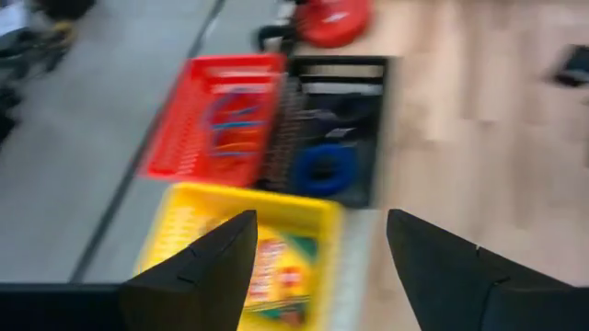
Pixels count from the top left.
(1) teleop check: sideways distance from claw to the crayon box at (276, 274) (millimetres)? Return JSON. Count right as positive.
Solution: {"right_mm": -28}
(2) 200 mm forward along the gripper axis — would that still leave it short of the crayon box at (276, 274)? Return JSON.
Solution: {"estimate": false}
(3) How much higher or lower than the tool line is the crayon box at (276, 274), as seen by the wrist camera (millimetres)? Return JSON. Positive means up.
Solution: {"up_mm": -120}
